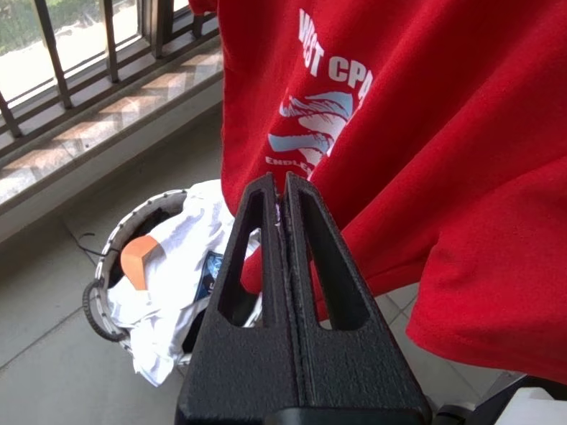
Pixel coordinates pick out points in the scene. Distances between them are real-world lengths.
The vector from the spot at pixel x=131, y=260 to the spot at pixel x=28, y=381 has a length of 0.454 m.
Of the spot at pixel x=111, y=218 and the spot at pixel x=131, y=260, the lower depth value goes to the spot at pixel x=131, y=260.
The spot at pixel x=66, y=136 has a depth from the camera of 1.132 m.
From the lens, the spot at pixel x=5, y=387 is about 1.103 m away.
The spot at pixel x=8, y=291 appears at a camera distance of 1.196 m.
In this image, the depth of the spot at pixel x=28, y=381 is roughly 1.122 m.
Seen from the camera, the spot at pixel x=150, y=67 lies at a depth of 1.199 m.
